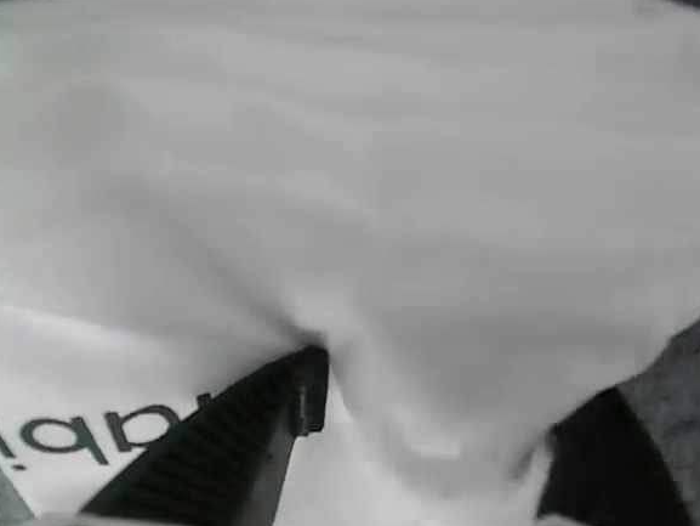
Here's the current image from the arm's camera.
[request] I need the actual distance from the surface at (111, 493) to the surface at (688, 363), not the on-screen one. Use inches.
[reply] 4.7
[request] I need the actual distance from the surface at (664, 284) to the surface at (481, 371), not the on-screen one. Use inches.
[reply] 1.9
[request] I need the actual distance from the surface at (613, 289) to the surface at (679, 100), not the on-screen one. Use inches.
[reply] 2.0
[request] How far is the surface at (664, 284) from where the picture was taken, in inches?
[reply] 4.5
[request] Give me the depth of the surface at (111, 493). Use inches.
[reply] 4.3
